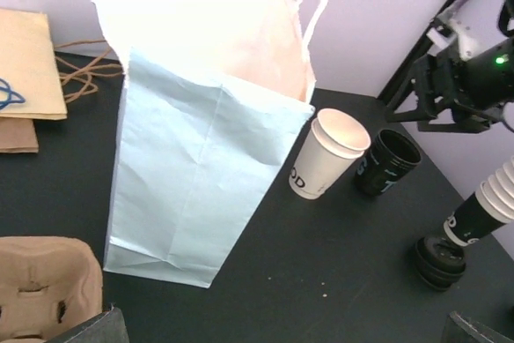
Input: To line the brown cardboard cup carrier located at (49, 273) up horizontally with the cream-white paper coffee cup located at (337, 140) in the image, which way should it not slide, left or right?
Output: left
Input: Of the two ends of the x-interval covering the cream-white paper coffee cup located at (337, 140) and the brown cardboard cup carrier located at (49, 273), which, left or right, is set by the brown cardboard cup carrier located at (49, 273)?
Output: left
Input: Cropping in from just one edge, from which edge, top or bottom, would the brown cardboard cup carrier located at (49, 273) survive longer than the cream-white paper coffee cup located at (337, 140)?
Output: top
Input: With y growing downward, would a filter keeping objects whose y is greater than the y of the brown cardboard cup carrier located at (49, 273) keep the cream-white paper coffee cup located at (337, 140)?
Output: no
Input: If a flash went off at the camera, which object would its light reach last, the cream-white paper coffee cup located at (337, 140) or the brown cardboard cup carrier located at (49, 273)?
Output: the cream-white paper coffee cup
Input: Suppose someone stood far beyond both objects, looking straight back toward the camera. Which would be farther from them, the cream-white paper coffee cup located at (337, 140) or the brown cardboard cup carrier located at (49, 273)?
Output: the brown cardboard cup carrier
